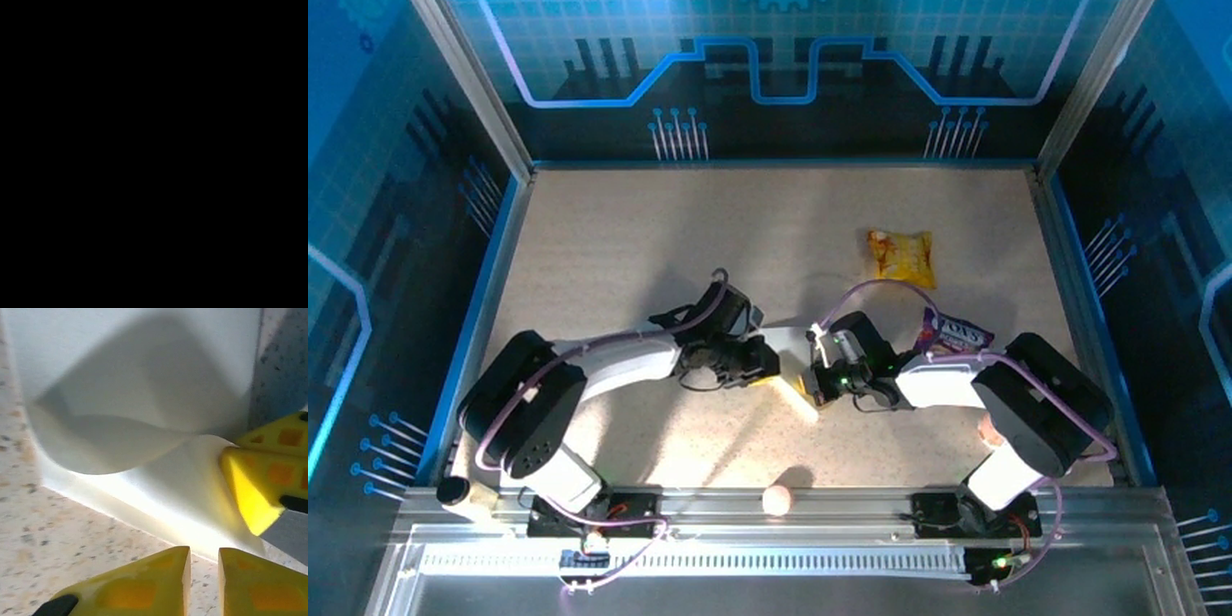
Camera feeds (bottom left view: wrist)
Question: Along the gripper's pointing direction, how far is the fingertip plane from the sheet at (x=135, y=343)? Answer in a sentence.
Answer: The remaining forward travel before the fingers are even with the sheet at (x=135, y=343) is 4.1 cm.

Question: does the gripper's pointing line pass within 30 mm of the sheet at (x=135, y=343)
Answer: Nope.

